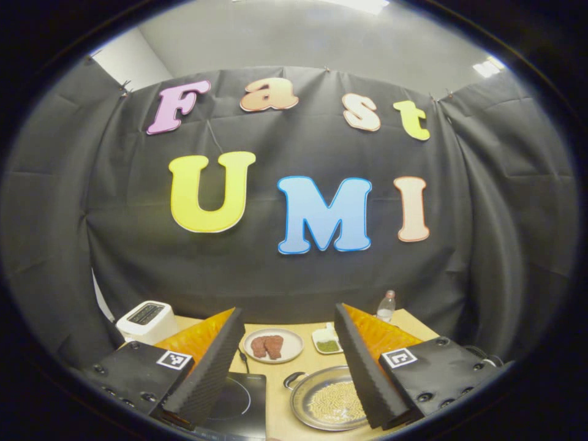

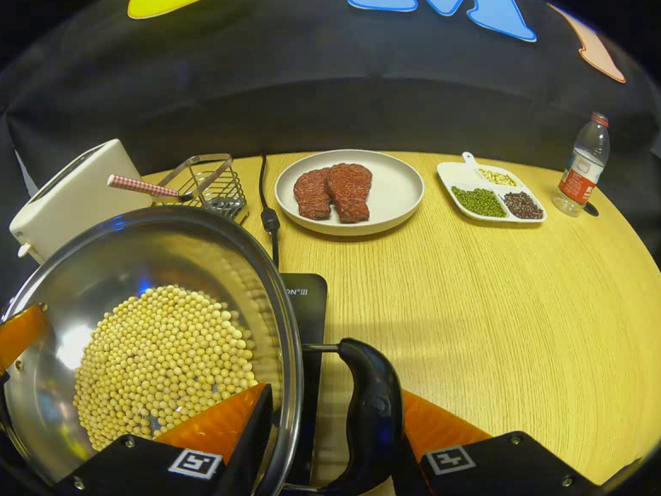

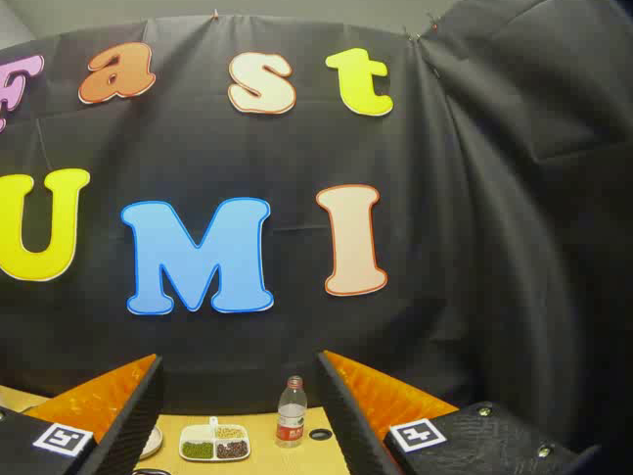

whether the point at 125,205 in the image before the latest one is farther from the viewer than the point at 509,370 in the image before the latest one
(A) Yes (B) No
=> A
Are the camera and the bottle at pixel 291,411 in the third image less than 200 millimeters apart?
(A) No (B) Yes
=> A
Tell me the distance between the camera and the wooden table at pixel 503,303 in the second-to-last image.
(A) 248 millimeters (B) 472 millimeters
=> A
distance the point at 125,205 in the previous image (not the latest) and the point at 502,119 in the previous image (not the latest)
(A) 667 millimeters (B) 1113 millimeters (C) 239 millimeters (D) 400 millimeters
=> A
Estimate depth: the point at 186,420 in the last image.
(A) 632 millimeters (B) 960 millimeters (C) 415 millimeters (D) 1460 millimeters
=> A
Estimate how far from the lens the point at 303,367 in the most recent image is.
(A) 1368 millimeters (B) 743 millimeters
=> B
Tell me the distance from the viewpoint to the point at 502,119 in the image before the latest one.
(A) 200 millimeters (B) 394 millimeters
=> B
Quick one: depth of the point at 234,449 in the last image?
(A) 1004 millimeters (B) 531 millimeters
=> B
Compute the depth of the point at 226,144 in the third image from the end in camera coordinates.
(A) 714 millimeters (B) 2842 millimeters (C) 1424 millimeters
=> A
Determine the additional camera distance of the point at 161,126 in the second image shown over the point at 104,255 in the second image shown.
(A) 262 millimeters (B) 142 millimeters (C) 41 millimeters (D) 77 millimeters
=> A
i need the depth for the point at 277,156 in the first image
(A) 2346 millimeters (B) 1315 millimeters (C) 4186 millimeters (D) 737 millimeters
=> D
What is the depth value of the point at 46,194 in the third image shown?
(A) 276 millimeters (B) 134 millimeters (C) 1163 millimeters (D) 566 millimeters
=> D
